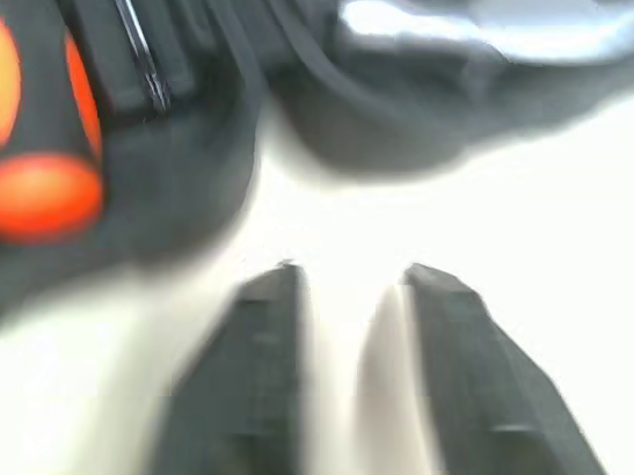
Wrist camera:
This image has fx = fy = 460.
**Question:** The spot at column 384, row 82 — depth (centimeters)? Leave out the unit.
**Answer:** 11.3

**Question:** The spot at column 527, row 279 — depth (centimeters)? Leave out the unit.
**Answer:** 11.7

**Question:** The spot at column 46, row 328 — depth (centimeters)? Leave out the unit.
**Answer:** 10.4

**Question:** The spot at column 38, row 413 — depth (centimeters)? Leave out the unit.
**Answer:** 9.6

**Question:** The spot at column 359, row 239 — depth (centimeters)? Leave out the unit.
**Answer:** 11.8

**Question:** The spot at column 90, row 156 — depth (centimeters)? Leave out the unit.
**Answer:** 9.7

